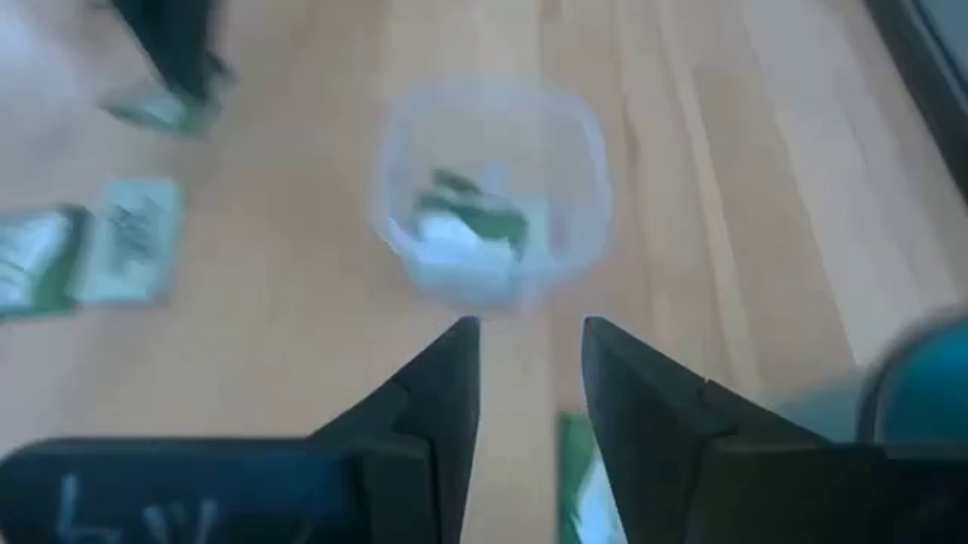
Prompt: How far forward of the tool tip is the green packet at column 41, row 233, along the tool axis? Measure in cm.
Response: Around 10.4cm to go.

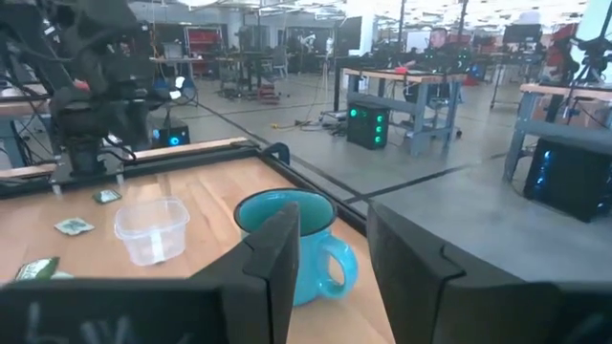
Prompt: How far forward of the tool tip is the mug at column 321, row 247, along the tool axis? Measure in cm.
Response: Around 17.3cm to go.

